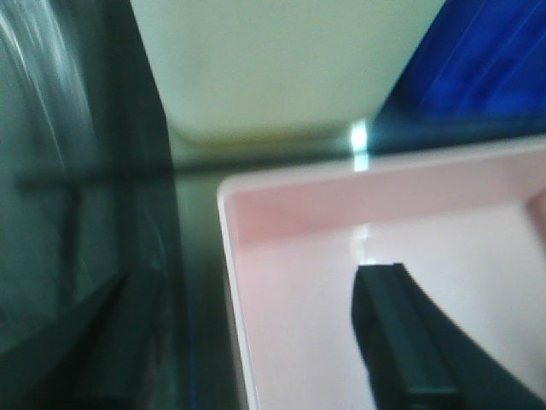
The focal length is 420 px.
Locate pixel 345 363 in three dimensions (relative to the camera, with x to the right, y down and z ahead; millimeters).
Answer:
(65, 143, 344)

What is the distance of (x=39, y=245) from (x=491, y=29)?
1.445 ft

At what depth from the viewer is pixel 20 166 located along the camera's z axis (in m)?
0.420

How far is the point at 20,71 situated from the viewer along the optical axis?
47.9cm

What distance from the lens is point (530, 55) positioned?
1.315ft

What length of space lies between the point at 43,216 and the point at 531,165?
0.436m

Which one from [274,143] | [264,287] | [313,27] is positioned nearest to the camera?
[313,27]

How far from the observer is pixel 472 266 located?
39.3 cm

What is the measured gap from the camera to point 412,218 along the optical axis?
0.400m

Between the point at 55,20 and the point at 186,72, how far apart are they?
0.990 feet

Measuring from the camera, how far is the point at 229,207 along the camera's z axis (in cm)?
31.3

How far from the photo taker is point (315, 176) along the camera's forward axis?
314 millimetres

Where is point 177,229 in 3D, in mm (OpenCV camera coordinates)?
(-82, 40, 396)

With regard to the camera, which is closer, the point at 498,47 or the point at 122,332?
the point at 122,332

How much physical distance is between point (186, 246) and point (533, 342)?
1.027 ft

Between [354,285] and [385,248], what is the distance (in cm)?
30.6

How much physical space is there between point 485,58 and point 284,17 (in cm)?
22.0

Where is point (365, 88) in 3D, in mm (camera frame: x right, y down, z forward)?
(93, -91, 390)

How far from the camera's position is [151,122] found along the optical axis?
455 mm

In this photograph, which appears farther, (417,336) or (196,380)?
(196,380)

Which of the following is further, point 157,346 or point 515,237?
point 515,237

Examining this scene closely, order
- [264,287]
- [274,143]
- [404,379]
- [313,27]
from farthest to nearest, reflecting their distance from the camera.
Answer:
[274,143], [264,287], [313,27], [404,379]

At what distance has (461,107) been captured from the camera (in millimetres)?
461
